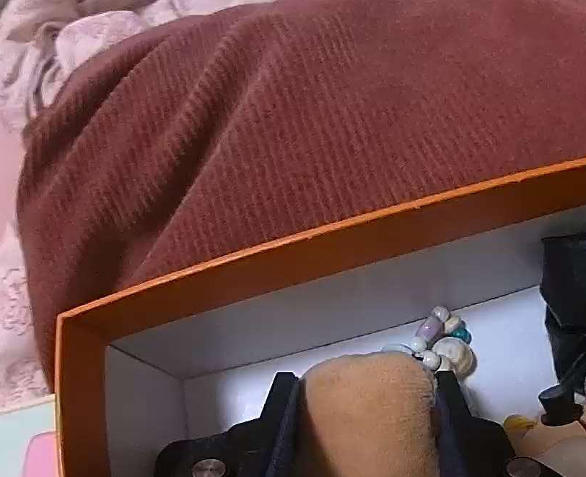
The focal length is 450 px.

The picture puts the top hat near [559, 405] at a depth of 0.092 metres.
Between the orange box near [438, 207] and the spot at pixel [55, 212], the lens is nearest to the orange box near [438, 207].
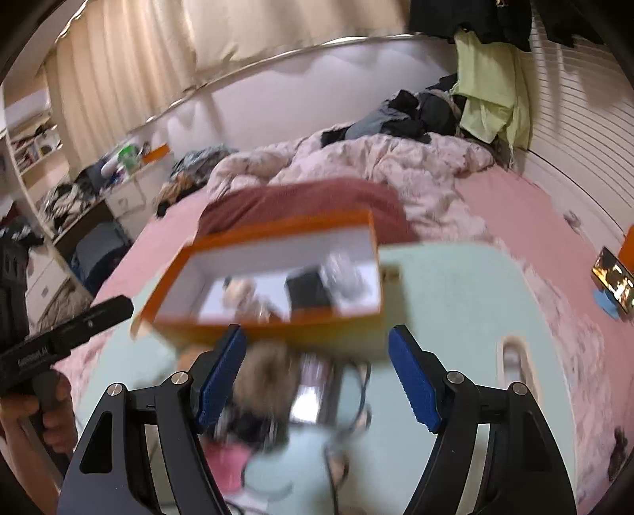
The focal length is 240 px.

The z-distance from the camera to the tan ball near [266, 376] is 0.150 metres.
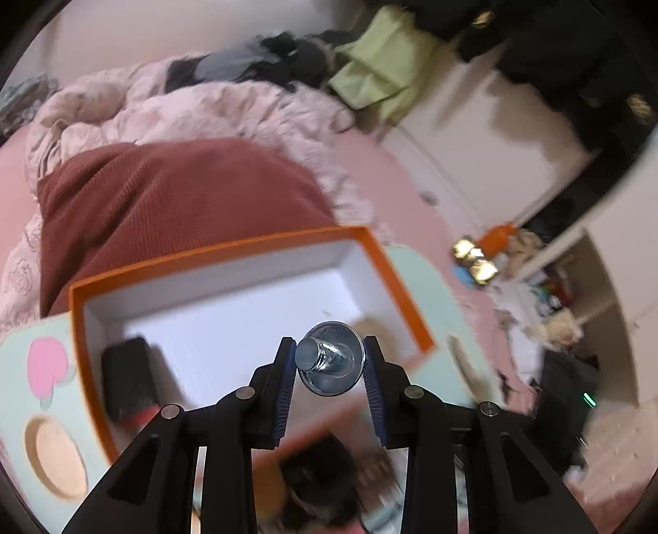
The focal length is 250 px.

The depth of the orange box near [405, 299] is 0.201 metres.
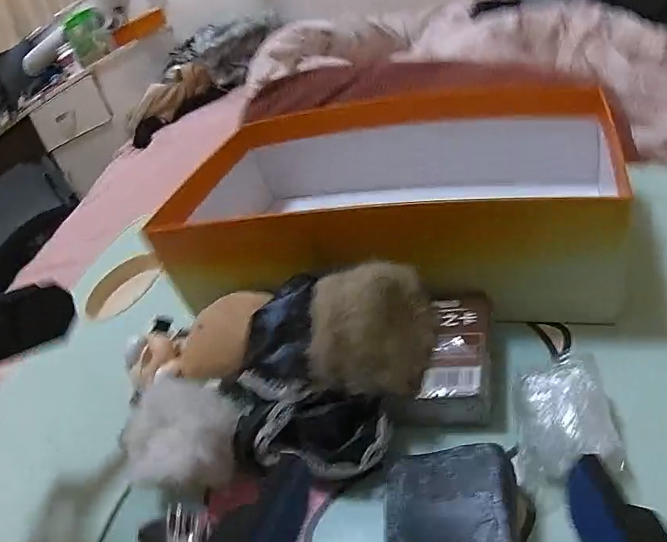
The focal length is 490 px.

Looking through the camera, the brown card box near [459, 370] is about 0.171 metres away.
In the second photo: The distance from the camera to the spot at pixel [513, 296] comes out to 0.188 metres.
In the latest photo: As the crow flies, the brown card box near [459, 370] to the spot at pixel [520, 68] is 0.297 metres.
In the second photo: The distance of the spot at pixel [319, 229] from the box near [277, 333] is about 0.125 metres.
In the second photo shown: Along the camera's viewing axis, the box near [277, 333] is 0.172 metres out.
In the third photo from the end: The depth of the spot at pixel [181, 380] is 0.066 metres.
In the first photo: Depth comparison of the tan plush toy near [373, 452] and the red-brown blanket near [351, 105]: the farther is the red-brown blanket.
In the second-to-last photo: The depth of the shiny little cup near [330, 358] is 0.109 metres.
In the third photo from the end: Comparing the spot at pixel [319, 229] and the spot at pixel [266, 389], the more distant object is the spot at pixel [319, 229].
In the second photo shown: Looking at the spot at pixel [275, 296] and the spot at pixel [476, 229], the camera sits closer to the spot at pixel [275, 296].
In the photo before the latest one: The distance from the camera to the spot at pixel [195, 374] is 0.159 metres.
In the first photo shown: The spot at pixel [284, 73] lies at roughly 0.157 metres from the camera.
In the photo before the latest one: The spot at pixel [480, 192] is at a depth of 0.670 metres.
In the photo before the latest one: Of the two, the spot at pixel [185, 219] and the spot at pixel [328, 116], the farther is the spot at pixel [328, 116].
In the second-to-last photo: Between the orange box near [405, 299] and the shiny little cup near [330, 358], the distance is 0.113 metres.
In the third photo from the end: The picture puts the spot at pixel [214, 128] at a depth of 1.194 metres.
